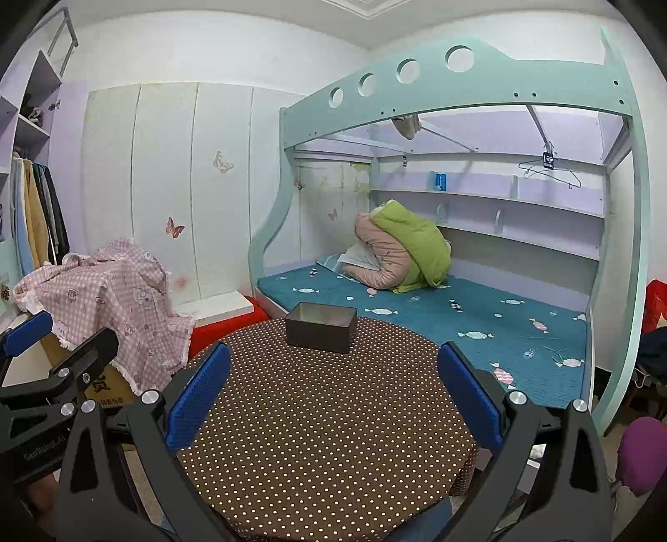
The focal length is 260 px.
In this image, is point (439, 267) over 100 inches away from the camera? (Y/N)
N

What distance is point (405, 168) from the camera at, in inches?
Roughly 78 inches

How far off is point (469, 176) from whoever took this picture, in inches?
Roughly 61 inches

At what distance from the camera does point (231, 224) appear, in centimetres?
Roughly 160 centimetres

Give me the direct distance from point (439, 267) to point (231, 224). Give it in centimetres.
Roughly 138 centimetres

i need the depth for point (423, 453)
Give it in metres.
Roughly 0.28 metres

